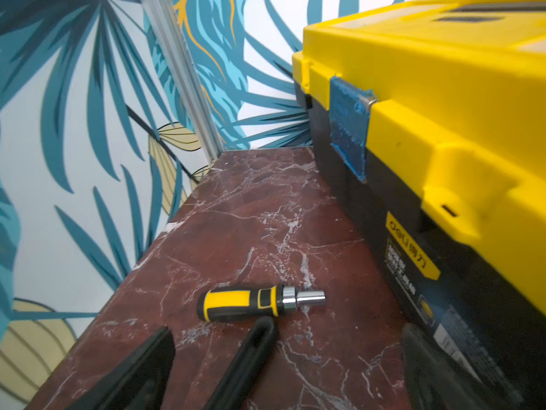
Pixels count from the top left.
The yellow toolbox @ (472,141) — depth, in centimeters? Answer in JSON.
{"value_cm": 9}
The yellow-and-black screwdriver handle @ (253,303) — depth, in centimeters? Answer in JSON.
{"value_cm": 20}
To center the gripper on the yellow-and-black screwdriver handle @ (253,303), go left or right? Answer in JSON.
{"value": "left"}
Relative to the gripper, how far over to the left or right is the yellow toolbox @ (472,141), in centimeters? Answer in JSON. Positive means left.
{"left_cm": -7}
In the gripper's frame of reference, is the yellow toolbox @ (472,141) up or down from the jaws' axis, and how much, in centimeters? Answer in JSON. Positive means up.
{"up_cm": 7}
